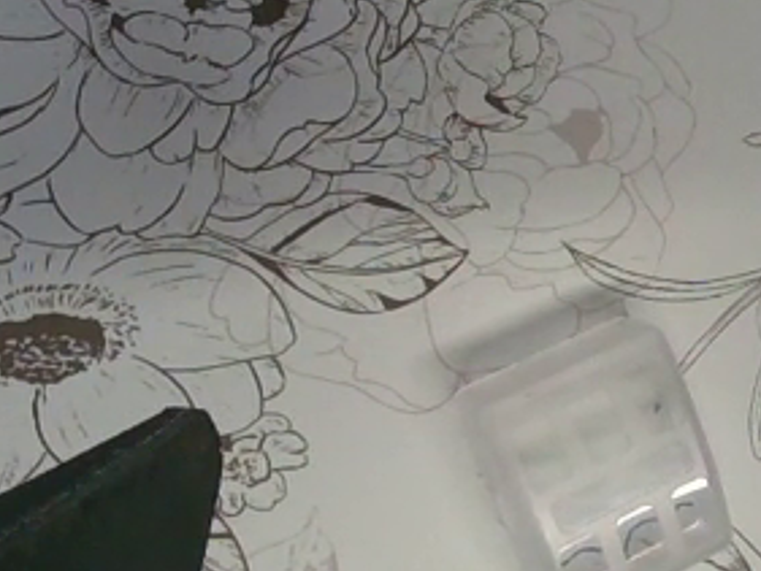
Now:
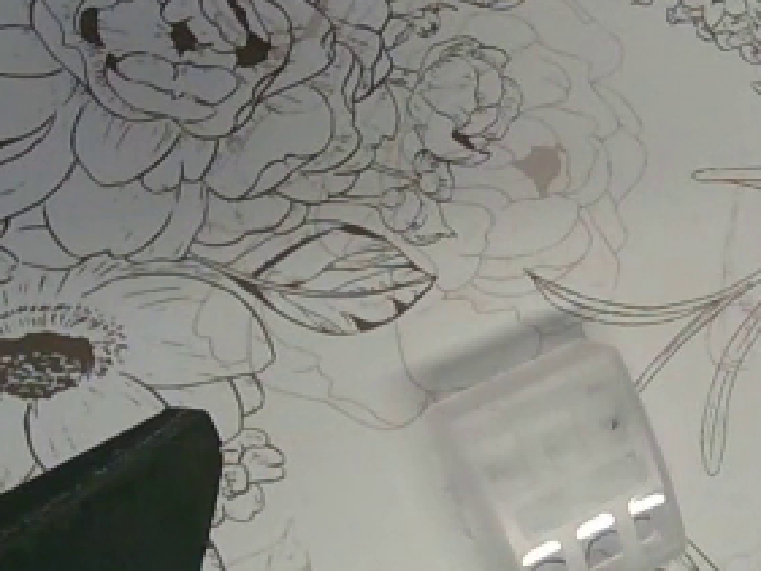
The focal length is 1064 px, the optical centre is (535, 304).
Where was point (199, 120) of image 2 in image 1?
[212, 84]
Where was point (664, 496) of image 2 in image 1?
[708, 482]
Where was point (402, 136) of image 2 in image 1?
[431, 100]
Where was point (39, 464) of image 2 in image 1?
[49, 452]
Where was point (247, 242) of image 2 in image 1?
[266, 215]
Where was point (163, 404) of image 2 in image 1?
[174, 393]
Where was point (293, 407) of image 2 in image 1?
[316, 390]
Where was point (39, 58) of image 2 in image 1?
[39, 18]
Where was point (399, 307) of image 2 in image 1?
[428, 283]
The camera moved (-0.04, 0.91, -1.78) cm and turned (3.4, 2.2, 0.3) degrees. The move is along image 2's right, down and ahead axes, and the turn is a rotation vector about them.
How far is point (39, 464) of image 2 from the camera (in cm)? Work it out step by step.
In image 1: (49, 452)
Lens distortion: small
With the camera's turn undone = (49, 452) rotated by (-3.4, -2.2, -0.3) degrees = (-6, 523)
Disparity in y = 523 - 464 = 59 px
Pixels from centre = 523 - 304 = 219 px
Depth = (focal length · move down - pixels from centre · move ahead) / disparity = (1064 · 0.91 - 219 · (-1.78)) / 59 = (968.24 - (-389.82)) / 59 = 1358.06 / 59 = 23.0 cm
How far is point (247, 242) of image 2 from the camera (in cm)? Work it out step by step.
In image 1: (266, 215)
Lens distortion: small
With the camera's turn undone = (266, 215) rotated by (-3.4, -2.2, -0.3) degrees = (223, 279)
Disparity in y = 279 - 242 = 37 px
Pixels from centre = 279 - 304 = -25 px
Depth = (focal length · move down - pixels from centre · move ahead) / disparity = (1064 · 0.91 - (-25) · (-1.78)) / 37 = (968.24 - 44.5) / 37 = 923.74 / 37 = 25.0 cm
